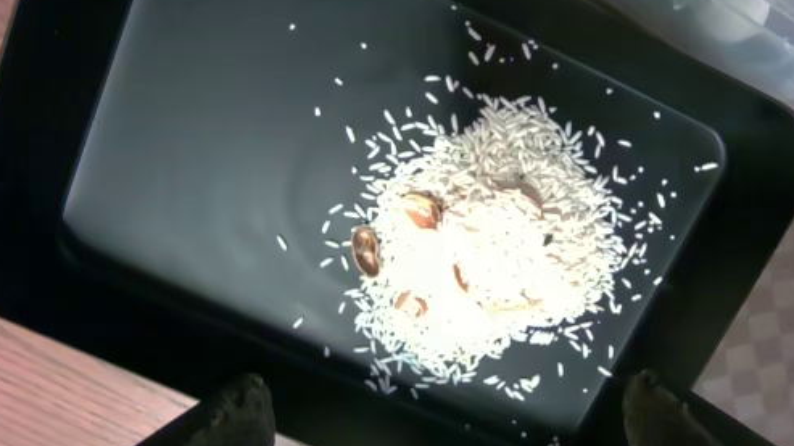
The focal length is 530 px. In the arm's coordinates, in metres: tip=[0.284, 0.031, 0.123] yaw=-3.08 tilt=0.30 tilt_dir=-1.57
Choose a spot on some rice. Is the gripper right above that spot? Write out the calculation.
Rice: pixel (480, 253)
Spot straight below the gripper: (437, 249)
Gap right in the picture ≈ 0.018 m
Gap up in the picture ≈ 0.000 m
Picture right, in the arm's axes = (cos(yaw), sin(yaw)) = (cos(-3.08), sin(-3.08)) = (-0.998, -0.062)
Picture up, in the arm's axes = (-sin(yaw), cos(yaw)) = (0.062, -0.998)
Move = gap right × picture right + gap up × picture up = 0.018 × (-0.998, -0.062) + 0.000 × (0.062, -0.998) = (-0.018, -0.001) m
Target = tip + move = (0.284, 0.031) + (-0.018, -0.001) = (0.266, 0.030) m
Distance to move = √((-0.018)² + (-0.001)²) = 0.018 m
Lined up (within 0.02 m)? 0.018 < 0.02, so yes
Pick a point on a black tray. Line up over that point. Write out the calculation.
Black tray: pixel (23, 166)
Spot straight below the gripper: (437, 249)
Gap right in the picture ≈ -0.159 m
Gap up in the picture ≈ 0.034 m
Picture right, in the arm's axes = (cos(yaw), sin(yaw)) = (cos(-3.08), sin(-3.08)) = (-0.998, -0.062)
Picture up, in the arm's axes = (-sin(yaw), cos(yaw)) = (0.062, -0.998)
Move = gap right × picture right + gap up × picture up = -0.159 × (-0.998, -0.062) + 0.034 × (0.062, -0.998) = (0.161, -0.024) m
Target = tip + move = (0.284, 0.031) + (0.161, -0.024) = (0.445, 0.007) m
Distance to move = √(0.161² + (-0.024)²) = 0.163 m
Lined up already (within 0.02 m)? 0.163 ≥ 0.02, so no
